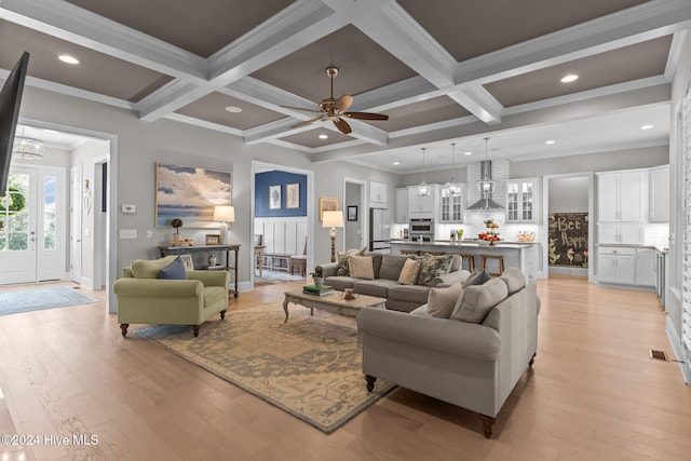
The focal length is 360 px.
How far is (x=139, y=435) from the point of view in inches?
83.7

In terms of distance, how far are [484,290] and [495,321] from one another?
19cm

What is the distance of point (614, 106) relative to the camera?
4332 mm

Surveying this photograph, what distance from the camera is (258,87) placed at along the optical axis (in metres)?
4.44

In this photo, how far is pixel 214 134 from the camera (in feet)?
20.5

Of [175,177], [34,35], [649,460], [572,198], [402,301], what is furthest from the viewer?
[572,198]

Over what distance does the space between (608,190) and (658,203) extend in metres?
0.86

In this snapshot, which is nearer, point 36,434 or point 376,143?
point 36,434

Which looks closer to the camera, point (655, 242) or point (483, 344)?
point (483, 344)

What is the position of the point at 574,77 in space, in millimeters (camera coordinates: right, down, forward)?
(2605, -1741, 4059)

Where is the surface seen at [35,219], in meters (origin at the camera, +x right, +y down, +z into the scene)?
(-6.32, -0.22, 7.28)

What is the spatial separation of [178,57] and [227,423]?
3.40 m

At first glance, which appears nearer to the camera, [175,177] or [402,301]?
[402,301]

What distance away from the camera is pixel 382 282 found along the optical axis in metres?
5.05

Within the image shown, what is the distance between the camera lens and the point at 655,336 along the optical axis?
404 centimetres

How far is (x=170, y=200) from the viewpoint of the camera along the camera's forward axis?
5668mm

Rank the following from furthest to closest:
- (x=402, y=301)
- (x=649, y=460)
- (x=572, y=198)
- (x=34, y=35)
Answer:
(x=572, y=198)
(x=402, y=301)
(x=34, y=35)
(x=649, y=460)

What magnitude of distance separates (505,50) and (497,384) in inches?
122

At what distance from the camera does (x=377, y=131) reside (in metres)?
6.36

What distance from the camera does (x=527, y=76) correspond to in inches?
159

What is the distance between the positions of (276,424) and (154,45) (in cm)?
349

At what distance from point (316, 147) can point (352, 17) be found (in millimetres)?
5044

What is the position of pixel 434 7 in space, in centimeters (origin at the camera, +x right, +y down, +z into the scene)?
(70, -176, 282)
